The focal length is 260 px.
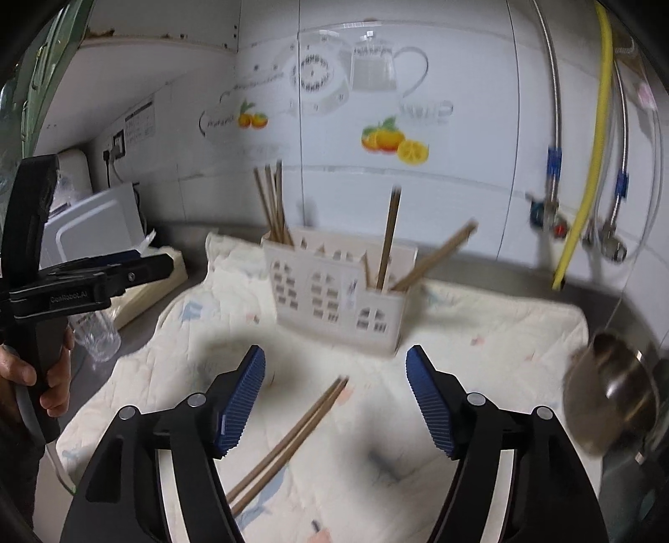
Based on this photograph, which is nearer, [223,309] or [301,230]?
[301,230]

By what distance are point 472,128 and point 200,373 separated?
508 mm

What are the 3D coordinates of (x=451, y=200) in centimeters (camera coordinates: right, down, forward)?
(17.3, -12.3, 33.5)

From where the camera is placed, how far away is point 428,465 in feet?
0.663

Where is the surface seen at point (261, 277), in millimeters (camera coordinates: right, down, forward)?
(-134, -13, 466)

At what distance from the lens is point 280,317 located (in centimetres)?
38.8

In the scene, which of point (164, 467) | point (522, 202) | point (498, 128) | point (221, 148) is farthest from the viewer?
point (221, 148)

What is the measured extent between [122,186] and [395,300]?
0.628 m

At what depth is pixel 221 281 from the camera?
47.7cm

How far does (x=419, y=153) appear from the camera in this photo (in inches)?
12.48

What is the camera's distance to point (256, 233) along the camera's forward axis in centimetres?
45.2

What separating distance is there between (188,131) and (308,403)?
0.556 meters

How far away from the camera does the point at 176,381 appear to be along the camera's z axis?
290mm

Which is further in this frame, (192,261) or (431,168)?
(192,261)

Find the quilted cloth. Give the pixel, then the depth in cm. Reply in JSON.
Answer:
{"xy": [480, 326], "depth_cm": 35.8}

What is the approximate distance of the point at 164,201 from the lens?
536 millimetres

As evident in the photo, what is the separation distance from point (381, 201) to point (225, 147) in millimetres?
311

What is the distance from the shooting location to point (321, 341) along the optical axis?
1.197ft

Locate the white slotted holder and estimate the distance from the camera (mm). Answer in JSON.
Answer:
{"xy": [334, 292], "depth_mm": 308}
